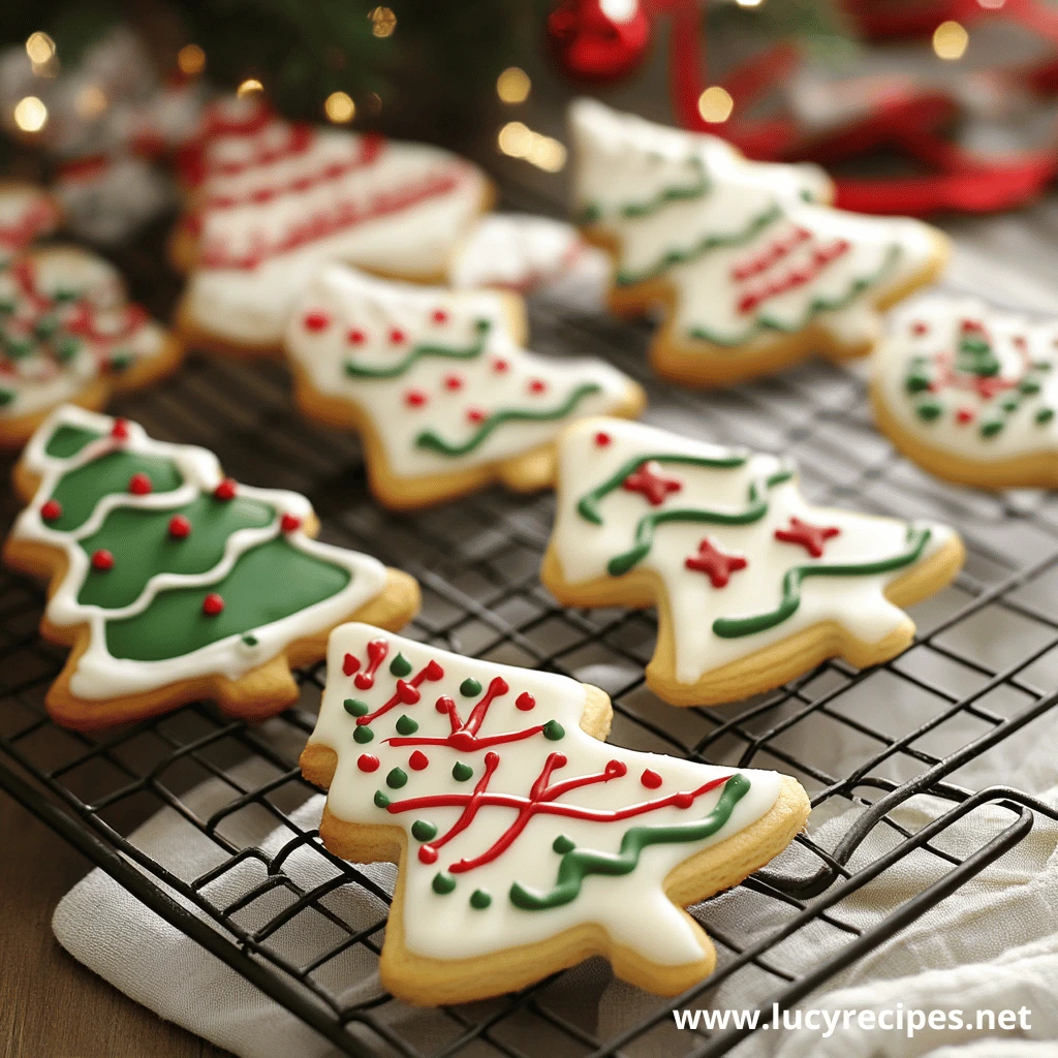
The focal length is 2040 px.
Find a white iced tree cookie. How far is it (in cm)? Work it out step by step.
Location: (526, 823)
Edge pixels: (310, 739), (716, 891)
Apparent span = √((716 - 310)² + (891 - 739)²) = 434 px
Actual span ≈ 7.3 cm
Distance = focal length · actual span / apparent span = 2040 · 7.3 / 434 = 34.3 cm
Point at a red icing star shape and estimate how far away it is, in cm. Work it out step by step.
Location: (714, 563)
Edge pixels: (688, 556), (744, 568)
Apparent span = √((744 - 688)² + (568 - 556)²) = 57 px
Actual span ≈ 1.1 cm
Distance = focal length · actual span / apparent span = 2040 · 1.1 / 57 = 39.4 cm
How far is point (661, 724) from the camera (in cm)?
38.8
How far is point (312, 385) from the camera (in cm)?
45.1
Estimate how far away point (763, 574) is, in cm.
38.5
